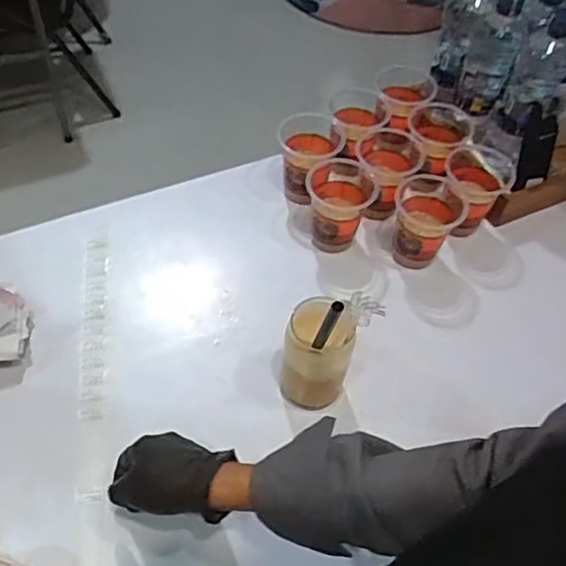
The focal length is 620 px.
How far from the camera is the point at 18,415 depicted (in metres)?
0.672

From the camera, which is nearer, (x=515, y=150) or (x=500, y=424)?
(x=500, y=424)

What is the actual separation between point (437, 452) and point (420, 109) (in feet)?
1.848

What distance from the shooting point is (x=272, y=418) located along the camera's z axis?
0.698 m

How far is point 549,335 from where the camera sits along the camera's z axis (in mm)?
788

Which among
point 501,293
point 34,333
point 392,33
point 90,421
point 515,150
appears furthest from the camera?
point 392,33

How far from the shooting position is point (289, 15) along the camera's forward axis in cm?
269.9

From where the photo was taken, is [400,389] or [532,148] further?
[532,148]

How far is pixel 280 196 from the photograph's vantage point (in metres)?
0.895

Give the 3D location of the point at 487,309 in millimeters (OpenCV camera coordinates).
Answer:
(266, 37, 811)

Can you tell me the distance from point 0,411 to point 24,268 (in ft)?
0.623

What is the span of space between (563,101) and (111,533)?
808 mm

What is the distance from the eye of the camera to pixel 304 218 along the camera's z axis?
2.903ft

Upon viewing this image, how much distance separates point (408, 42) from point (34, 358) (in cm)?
226.7

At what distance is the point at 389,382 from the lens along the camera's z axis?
73.9 centimetres

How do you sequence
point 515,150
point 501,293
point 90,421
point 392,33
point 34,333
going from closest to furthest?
point 90,421, point 34,333, point 501,293, point 515,150, point 392,33

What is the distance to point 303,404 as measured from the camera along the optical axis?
70.0cm

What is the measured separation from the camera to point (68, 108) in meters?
2.242

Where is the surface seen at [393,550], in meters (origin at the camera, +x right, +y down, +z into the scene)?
(0.088, 0.213, 0.476)

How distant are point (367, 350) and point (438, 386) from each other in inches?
3.76

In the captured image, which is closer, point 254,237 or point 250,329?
point 250,329

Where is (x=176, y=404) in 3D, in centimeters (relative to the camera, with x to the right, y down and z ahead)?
(-12.5, 14.4, 71.4)

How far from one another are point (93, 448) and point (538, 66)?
72.1cm
